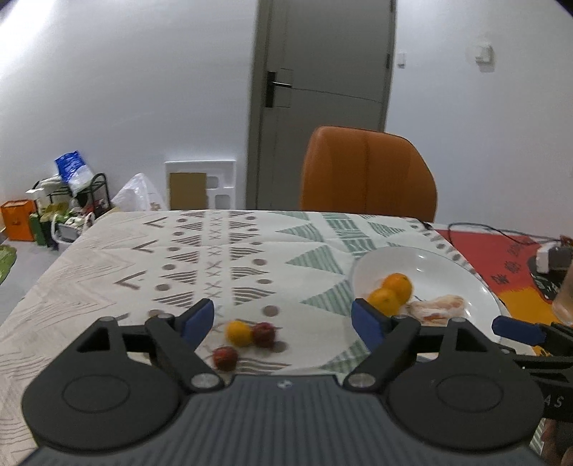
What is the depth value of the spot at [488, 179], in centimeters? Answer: From the viewpoint of this photo, the spot at [488, 179] is 82 cm away.
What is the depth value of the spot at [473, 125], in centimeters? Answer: From the viewpoint of this photo, the spot at [473, 125] is 85 cm away.
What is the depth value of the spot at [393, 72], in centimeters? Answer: From the viewpoint of this photo, the spot at [393, 72] is 140 cm away.
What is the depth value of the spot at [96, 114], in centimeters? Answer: From the viewpoint of this photo, the spot at [96, 114] is 131 cm away.
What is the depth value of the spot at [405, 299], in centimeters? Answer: From the viewpoint of this photo, the spot at [405, 299] is 29 cm away.
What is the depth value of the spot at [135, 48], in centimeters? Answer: From the viewpoint of this photo, the spot at [135, 48] is 116 cm away.
